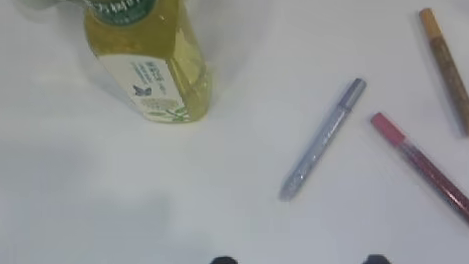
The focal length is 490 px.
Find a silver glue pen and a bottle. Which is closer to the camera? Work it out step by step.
Silver glue pen: pixel (291, 187), depth: about 41.2 cm
Bottle: pixel (140, 34), depth: about 30.6 cm
Depths: 30.6 < 41.2
Answer: bottle
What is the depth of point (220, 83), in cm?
44.9
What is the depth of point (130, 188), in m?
0.422
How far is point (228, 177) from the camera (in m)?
0.424
